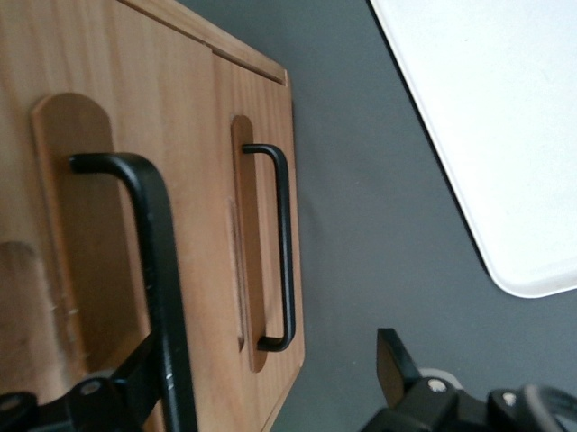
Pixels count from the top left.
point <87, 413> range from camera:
83 millimeters
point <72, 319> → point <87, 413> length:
50 millimeters
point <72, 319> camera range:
123 millimeters
